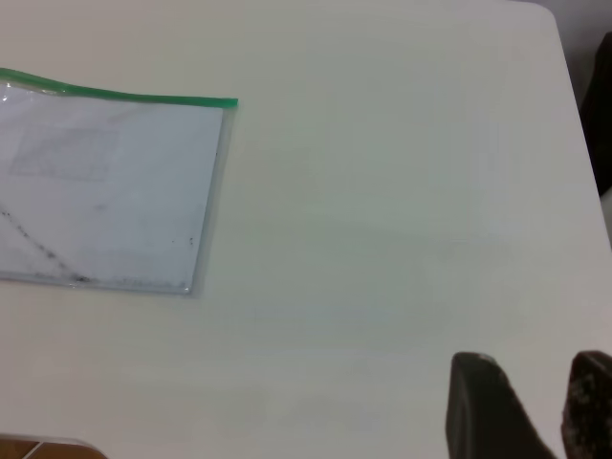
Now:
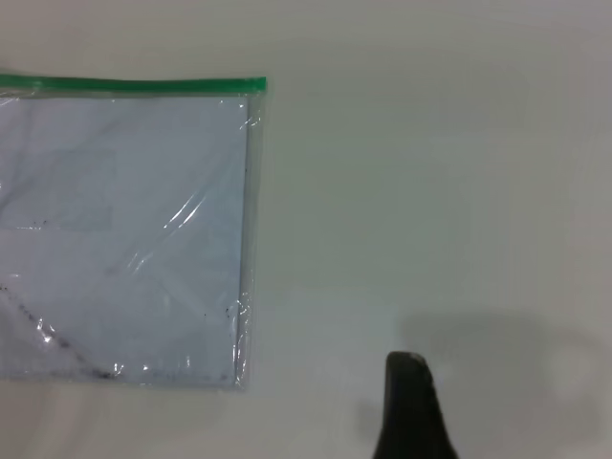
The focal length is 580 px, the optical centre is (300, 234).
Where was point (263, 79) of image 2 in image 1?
[236, 100]
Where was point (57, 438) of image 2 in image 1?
[30, 324]
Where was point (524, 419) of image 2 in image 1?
[416, 324]
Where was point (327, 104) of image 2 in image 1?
[280, 118]
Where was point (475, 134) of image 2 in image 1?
[383, 144]
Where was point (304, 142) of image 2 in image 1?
[262, 138]
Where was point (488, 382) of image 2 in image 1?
[389, 298]
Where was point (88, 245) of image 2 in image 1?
[84, 189]
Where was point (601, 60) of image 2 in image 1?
[467, 110]
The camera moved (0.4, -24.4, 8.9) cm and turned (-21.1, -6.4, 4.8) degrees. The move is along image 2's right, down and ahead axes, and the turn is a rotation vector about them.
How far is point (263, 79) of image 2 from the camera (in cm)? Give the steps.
Same point in image 1: (236, 100)
Lens distortion: small
With the camera's turn undone = (236, 100) rotated by (21.1, 6.4, -4.8) degrees = (274, -152)
Shift in y = -152 - 79 = -231 px
Pixels from centre = -152 - 234 = -386 px
Depth = (focal length * move down - pixels from centre * move ahead) / shift = (580 * (-24.4) - (-386) * 8.9) / (-231) = (-14152 - (-3435.4)) / (-231) = -10716.6 / (-231) = 46.4 cm
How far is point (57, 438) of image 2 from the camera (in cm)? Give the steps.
Same point in image 1: (30, 324)
Lens distortion: small
With the camera's turn undone = (30, 324) rotated by (21.1, 6.4, -4.8) degrees = (104, 128)
Shift in y = 128 - 438 = -310 px
Pixels from centre = 128 - 234 = -106 px
Depth = (focal length * move down - pixels from centre * move ahead) / shift = (580 * (-24.4) - (-106) * 8.9) / (-310) = (-14152 - (-943.4)) / (-310) = -13208.6 / (-310) = 42.6 cm
